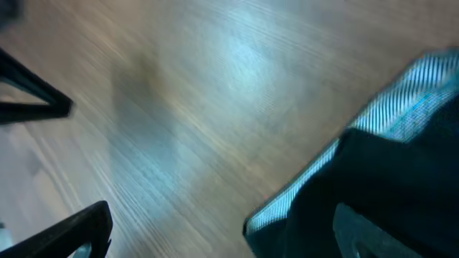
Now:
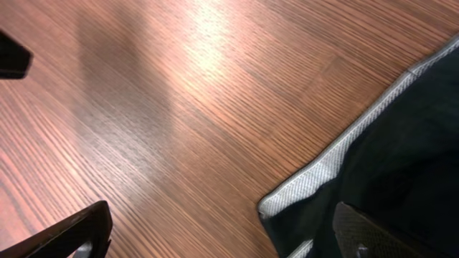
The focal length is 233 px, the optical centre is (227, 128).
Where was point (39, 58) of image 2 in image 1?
[88, 99]
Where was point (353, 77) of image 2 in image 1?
[324, 106]
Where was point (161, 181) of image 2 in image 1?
[170, 197]
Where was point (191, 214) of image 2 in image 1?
[195, 227]
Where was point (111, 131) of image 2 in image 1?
[135, 156]
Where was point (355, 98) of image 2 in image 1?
[327, 125]
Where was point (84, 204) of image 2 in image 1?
[116, 215]
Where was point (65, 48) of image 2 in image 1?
[104, 90]
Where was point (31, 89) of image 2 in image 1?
[82, 123]
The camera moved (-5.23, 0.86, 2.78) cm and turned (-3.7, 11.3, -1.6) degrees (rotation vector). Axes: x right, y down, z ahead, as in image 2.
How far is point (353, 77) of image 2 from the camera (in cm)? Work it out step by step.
In image 1: (324, 106)
Lens distortion: small
With the camera's turn undone = (324, 106) rotated by (3.7, -11.3, 1.6) degrees = (275, 94)
Parallax in x = 275 − 353 = -78 px
Pixels from centre = 275 − 227 = 48 px
Depth = (focal length × move right − pixels from centre × move ahead) ÷ parallax = (233 × (-5.23) − 48 × 2.78) ÷ (-78) = (-1218.59 − 133.44) ÷ (-78) = -1352.03 ÷ (-78) = 17.3 cm
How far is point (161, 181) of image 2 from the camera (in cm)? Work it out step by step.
In image 1: (170, 197)
Lens distortion: small
With the camera's turn undone = (170, 197) rotated by (3.7, -11.3, 1.6) degrees = (118, 183)
Parallax in x = 118 − 161 = -43 px
Pixels from centre = 118 − 227 = -109 px
Depth = (focal length × move right − pixels from centre × move ahead) ÷ parallax = (233 × (-5.23) − (-109) × 2.78) ÷ (-43) = (-1218.59 − (-303.02)) ÷ (-43) = -915.57 ÷ (-43) = 21.3 cm
